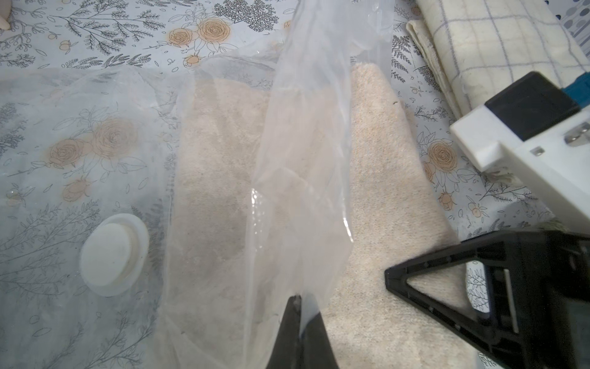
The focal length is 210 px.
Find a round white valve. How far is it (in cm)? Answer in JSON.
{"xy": [113, 254], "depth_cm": 17.9}
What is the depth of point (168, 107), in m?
0.227
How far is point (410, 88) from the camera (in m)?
0.285
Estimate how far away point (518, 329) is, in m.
0.100
